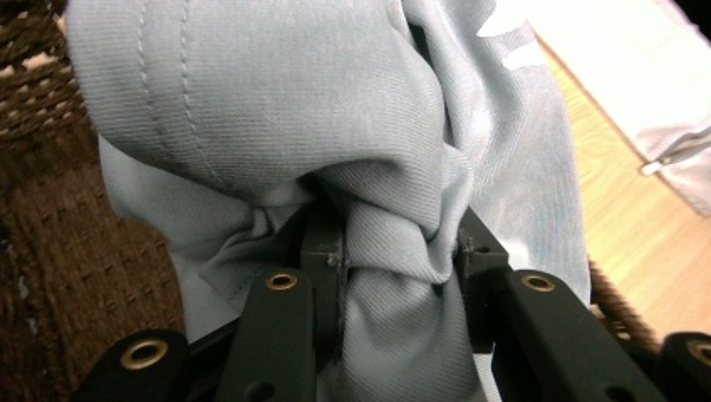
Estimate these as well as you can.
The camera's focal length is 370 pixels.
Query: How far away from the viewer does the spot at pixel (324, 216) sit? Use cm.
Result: Roughly 8.9 centimeters
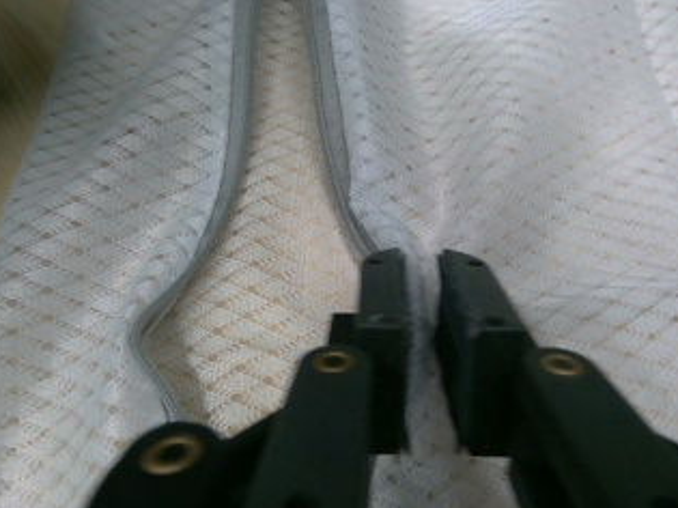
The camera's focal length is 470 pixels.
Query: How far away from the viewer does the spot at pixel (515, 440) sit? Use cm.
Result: Roughly 7.0 centimeters
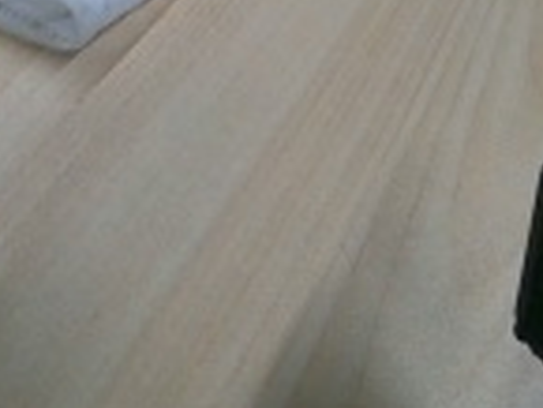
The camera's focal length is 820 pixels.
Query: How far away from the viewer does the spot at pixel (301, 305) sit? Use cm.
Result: Roughly 12.9 centimeters
